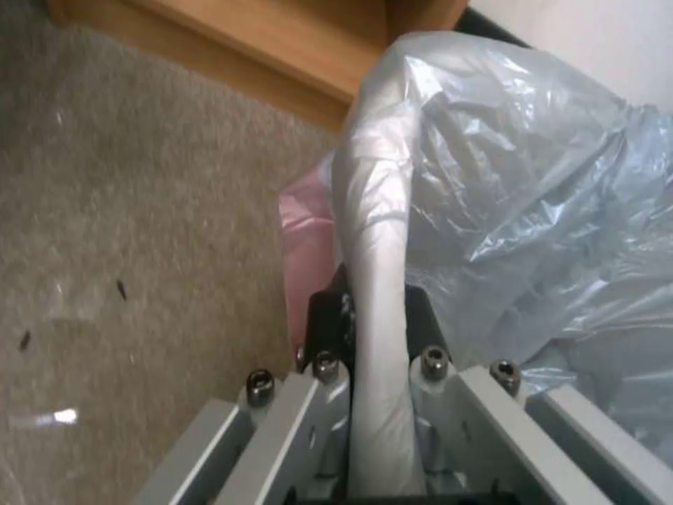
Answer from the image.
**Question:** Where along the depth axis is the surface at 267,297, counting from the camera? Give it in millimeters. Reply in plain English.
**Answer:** Along the camera's viewing axis, the surface at 267,297 is 390 mm out.

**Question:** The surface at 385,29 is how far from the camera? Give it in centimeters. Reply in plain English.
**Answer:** The surface at 385,29 lies at roughly 50.7 cm from the camera.

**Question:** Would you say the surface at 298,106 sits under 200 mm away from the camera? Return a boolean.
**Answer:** False

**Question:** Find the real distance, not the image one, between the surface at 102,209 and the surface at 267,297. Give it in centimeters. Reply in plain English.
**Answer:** Measured in 3D, the distance from the surface at 102,209 to the surface at 267,297 is 18.3 cm.

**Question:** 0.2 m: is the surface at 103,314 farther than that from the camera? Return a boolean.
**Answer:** True

